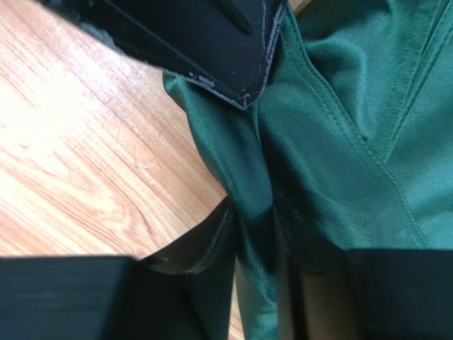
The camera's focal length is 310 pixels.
Relative to my gripper, is the cloth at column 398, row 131 on the left or the right?
right
how far in front of the tool tip is the cloth, along the approach
[cm] Roughly is fine.
3cm
